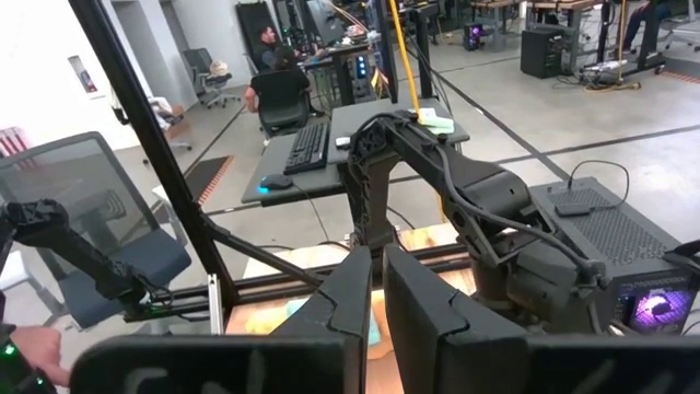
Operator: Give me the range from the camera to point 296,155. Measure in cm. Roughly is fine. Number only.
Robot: 138
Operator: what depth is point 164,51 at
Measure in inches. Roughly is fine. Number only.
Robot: 221
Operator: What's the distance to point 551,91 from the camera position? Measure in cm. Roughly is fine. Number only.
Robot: 447
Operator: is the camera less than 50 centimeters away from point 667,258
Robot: No.
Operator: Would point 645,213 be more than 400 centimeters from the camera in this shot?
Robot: No.
